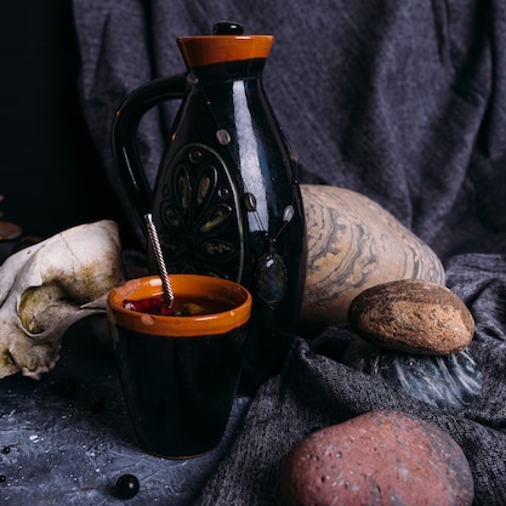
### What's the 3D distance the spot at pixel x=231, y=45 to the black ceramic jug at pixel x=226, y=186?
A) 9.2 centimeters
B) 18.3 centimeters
A) 9.2 centimeters

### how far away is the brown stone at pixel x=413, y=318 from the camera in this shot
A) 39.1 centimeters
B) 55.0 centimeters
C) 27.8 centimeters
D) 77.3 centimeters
D) 77.3 centimeters

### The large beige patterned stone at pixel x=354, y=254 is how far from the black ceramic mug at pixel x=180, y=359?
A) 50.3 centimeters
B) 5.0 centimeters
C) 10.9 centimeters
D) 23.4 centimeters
D) 23.4 centimeters

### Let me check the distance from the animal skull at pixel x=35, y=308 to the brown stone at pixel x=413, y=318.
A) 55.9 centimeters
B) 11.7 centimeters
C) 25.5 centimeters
C) 25.5 centimeters

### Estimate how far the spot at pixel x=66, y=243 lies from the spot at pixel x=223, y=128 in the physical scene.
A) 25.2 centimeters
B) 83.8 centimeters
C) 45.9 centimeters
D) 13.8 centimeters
D) 13.8 centimeters

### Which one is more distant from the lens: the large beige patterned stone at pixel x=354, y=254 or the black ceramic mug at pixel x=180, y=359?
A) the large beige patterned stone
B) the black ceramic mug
A) the large beige patterned stone

